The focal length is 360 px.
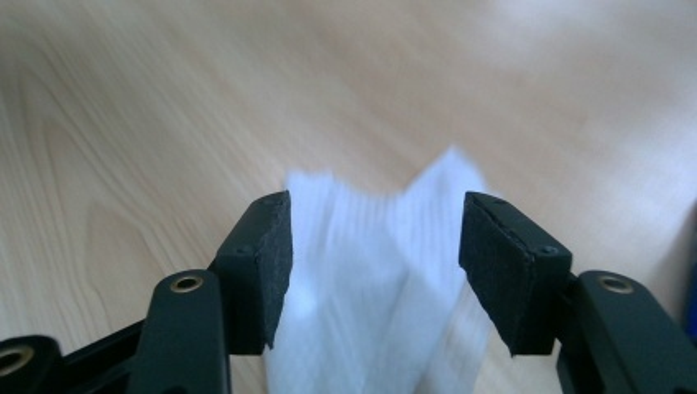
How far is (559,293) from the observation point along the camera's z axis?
64 millimetres

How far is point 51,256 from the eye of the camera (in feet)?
0.439

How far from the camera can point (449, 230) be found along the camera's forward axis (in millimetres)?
149

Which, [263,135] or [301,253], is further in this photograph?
[263,135]

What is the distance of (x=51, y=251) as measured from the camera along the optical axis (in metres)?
0.135

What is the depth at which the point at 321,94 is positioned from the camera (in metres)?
0.192

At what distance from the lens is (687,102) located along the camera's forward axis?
209 millimetres

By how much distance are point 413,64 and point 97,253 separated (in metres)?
0.183

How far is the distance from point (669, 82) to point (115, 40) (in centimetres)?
33.3

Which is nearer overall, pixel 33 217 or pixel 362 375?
pixel 362 375

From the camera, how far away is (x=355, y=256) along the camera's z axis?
14.1cm

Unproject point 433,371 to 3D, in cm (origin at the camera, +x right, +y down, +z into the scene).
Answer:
(2.9, 5.9, 11.9)

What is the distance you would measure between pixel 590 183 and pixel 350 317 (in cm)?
13.4

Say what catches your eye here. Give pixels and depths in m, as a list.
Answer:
- wipe (370, 329): 0.126 m

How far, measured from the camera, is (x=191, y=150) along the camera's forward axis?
16.6 cm

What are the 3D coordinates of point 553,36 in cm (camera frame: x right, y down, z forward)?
(13.7, -10.7, 23.7)

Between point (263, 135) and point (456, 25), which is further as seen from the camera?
point (456, 25)

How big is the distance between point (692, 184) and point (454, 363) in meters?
0.157
